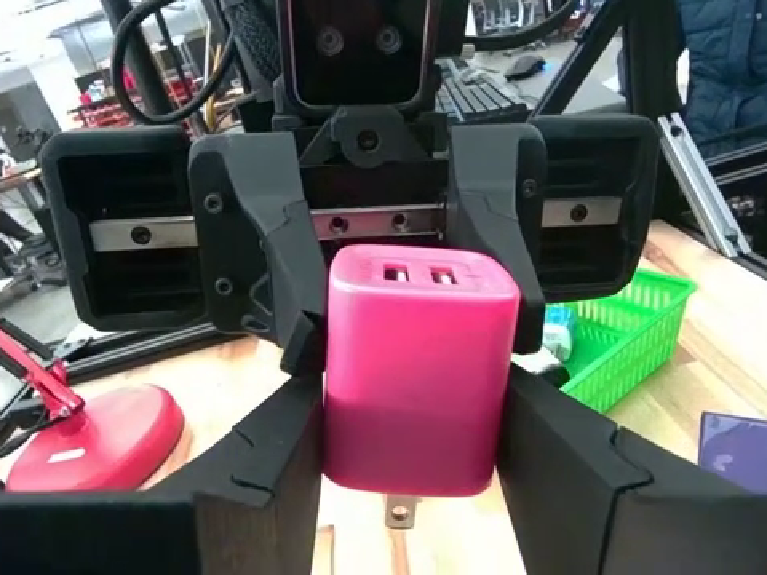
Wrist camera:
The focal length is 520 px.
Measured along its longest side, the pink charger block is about four centimetres.
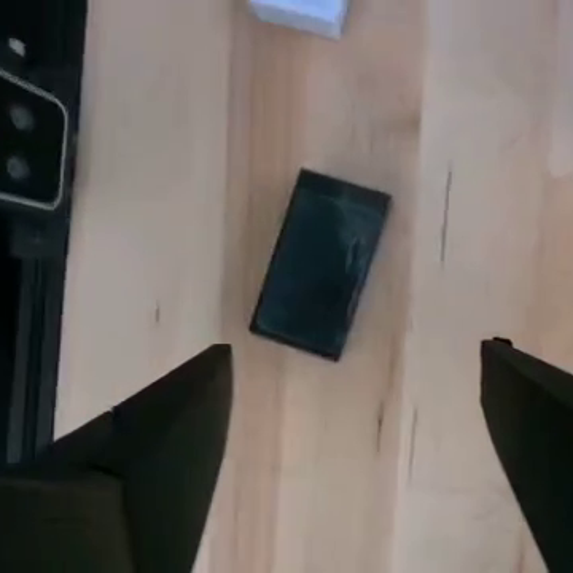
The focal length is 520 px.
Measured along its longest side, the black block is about six centimetres.
